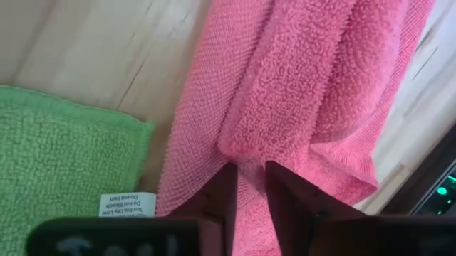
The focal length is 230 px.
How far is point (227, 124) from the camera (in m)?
0.10
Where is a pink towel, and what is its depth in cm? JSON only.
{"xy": [301, 61], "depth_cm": 10.4}
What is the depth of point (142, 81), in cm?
8.8
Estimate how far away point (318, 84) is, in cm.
11.0
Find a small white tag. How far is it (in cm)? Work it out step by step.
Pixel: (125, 205)
Endpoints: (100, 204), (154, 204)
Apparent span = 154 − 100 = 54 px
True span ≈ 2.2 cm
Depth = focal length × true span / apparent span = 230 × 2.2 / 54 = 9.4 cm
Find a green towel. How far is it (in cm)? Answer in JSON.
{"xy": [73, 145], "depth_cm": 8.5}
